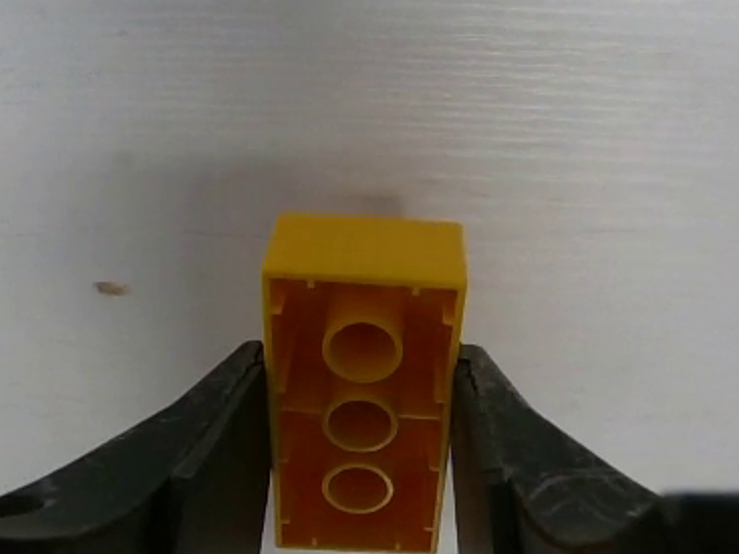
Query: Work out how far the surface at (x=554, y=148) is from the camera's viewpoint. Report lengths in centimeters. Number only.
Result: 15.5
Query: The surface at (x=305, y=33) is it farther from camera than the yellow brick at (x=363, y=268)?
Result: Yes
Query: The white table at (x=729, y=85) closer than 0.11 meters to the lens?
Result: No
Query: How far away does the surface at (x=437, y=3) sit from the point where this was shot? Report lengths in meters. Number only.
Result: 0.142
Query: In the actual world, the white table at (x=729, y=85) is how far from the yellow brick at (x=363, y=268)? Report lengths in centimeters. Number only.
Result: 8.4
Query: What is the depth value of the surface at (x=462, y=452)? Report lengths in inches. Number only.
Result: 4.9
